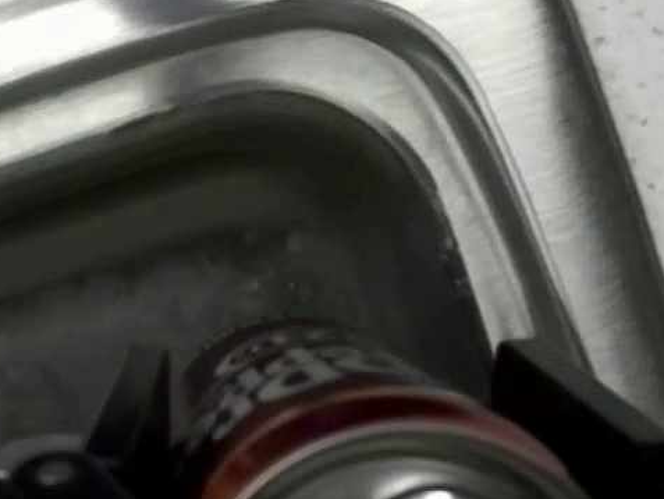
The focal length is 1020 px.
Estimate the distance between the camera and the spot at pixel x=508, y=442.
Measured from the camera, the spot at pixel x=508, y=442 is 4.9 in away.
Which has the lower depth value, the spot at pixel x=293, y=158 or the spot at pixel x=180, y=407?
Comparing how far the spot at pixel x=293, y=158 and the spot at pixel x=180, y=407 are from the camera, the nearer is the spot at pixel x=180, y=407.
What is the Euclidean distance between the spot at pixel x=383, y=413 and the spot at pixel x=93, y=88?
Straight-line distance, the spot at pixel x=383, y=413 to the spot at pixel x=93, y=88: 6.7 in.
